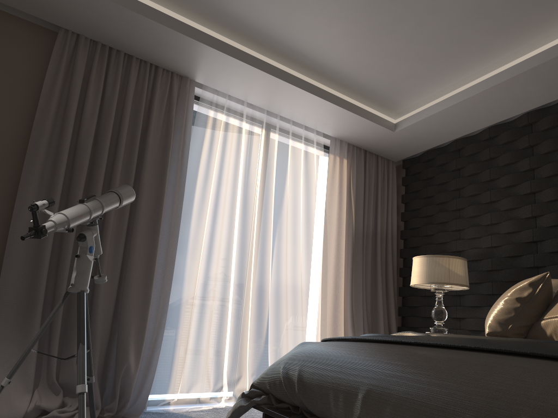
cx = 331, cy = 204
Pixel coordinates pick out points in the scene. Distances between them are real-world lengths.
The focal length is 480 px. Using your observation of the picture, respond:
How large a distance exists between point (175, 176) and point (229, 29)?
3.78 ft

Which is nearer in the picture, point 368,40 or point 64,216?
point 64,216

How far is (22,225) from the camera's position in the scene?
2923 mm

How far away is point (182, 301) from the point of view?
11.7 ft

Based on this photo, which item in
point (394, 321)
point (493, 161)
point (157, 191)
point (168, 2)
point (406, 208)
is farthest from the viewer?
point (406, 208)

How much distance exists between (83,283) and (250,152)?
1945mm

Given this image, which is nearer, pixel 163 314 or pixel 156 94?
pixel 163 314

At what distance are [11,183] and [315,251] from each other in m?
2.44

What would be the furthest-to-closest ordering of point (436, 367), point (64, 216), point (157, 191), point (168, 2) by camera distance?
point (157, 191), point (168, 2), point (64, 216), point (436, 367)

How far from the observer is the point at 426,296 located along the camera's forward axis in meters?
4.67

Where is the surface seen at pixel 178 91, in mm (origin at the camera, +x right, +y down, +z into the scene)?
(-1213, -893, 3798)

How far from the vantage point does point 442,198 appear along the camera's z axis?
467 centimetres

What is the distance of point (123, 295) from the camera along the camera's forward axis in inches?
124

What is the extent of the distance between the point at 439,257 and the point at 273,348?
63.3 inches

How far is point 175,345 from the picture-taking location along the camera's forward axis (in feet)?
11.4

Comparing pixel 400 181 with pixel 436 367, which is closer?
pixel 436 367

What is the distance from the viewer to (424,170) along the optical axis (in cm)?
502

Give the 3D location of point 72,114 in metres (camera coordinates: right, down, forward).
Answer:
(-1.71, -0.59, 3.17)

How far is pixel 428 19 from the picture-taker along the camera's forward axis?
321 centimetres

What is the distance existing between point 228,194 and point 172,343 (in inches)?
48.7

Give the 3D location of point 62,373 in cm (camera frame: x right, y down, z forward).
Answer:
(-162, 102, 288)

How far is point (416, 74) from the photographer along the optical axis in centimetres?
391

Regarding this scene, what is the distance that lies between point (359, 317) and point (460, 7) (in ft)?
9.37
